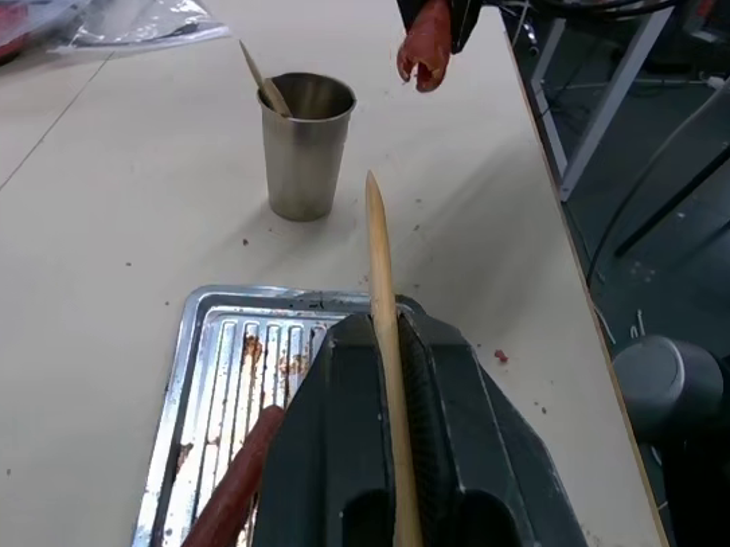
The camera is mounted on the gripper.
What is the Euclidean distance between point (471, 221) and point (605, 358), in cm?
13.7 cm
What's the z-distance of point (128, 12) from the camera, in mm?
520 mm
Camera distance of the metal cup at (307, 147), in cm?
32.8 cm
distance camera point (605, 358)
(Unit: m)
0.325 m
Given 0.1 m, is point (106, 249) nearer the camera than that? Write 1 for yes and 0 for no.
0
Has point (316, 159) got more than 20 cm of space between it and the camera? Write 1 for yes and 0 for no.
1
